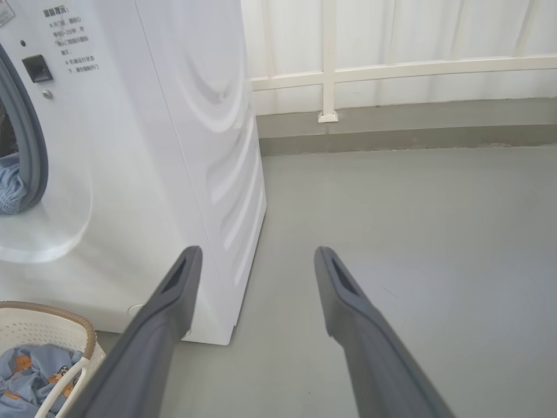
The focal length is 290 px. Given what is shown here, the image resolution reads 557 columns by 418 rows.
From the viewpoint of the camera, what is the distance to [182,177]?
0.960 ft

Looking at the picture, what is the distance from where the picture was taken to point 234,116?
1.476ft

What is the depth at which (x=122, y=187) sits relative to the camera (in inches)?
10.44

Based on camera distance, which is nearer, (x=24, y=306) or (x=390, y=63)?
(x=24, y=306)

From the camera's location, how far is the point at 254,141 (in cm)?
60.0

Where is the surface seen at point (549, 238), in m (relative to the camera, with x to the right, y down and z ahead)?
(0.524, 0.057, 0.586)

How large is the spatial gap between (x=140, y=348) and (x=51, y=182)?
0.335 metres

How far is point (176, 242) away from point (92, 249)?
0.401ft

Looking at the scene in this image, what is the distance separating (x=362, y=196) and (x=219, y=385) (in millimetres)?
541

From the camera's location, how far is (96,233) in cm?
31.1

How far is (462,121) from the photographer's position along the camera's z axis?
89.7 centimetres

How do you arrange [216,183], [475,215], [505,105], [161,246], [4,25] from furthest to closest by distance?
[505,105] > [475,215] > [216,183] > [161,246] > [4,25]

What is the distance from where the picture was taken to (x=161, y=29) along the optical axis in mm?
245

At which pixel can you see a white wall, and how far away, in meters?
(429, 35), 0.863 meters

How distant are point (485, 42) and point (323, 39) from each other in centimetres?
47.8

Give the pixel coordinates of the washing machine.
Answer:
[156, 146]

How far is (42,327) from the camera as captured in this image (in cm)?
42.4

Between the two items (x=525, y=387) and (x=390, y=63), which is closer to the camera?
(x=525, y=387)

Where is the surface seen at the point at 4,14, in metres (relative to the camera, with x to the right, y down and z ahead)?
(-0.218, -0.157, 0.193)
